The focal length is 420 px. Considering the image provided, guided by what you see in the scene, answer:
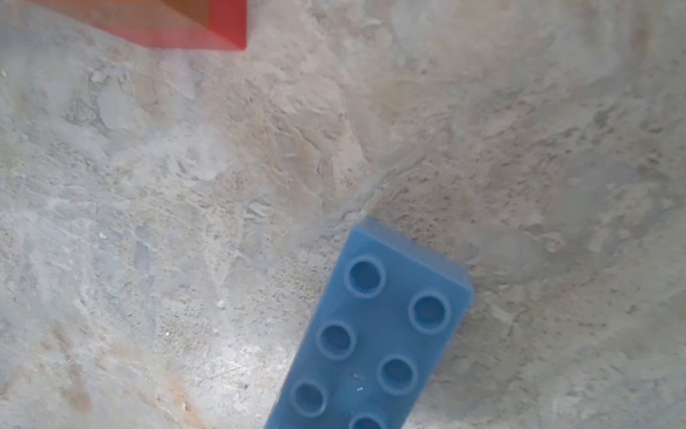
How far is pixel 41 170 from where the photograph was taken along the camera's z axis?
0.466 feet

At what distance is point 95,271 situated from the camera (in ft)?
0.466

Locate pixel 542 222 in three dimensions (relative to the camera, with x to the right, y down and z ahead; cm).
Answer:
(5.2, 0.2, 10.9)

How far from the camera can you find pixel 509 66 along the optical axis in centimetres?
10.7

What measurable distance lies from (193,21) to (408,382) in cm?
9.1

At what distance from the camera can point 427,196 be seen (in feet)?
0.377

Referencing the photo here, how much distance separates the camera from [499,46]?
0.351 feet

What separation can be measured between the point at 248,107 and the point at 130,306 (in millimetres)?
73

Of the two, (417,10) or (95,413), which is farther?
(95,413)

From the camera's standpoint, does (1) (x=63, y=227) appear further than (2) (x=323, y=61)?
Yes

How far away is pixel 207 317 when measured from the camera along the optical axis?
0.442 feet

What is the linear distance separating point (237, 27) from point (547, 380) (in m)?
0.122

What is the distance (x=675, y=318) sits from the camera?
10.4cm

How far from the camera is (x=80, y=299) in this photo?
145mm

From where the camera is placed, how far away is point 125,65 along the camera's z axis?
13.1 centimetres

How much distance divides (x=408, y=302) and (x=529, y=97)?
57 millimetres

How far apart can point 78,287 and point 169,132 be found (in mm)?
60

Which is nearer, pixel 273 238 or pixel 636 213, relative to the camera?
pixel 636 213

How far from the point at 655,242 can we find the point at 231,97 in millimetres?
118

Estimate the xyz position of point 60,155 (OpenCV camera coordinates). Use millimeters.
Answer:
(-90, -17, 140)

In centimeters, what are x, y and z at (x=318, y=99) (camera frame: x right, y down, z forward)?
(-0.7, -2.9, 11.9)
